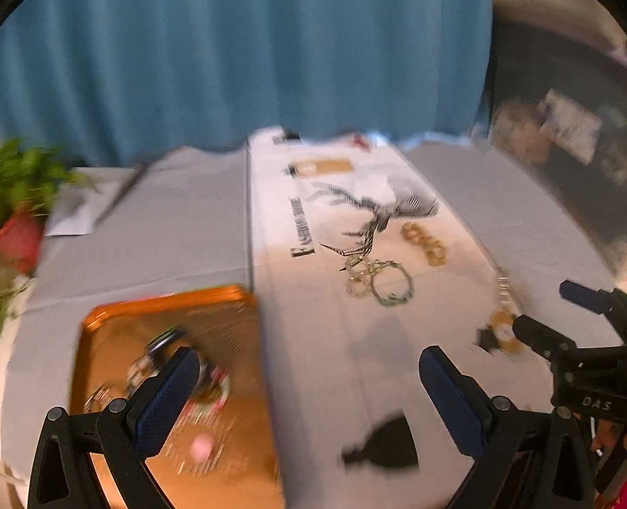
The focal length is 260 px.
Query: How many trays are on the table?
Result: One tray.
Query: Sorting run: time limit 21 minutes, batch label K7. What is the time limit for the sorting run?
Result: 21 minutes.
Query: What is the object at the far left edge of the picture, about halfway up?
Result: It is a green leafy plant in a red pot.
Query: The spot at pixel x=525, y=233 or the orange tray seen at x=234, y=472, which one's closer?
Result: orange tray seen at x=234, y=472
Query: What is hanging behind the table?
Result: A blue curtain is hanging behind the table.
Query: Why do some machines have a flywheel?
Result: A flywheel stores energy as it spins and helps keep the machine's speed steady.
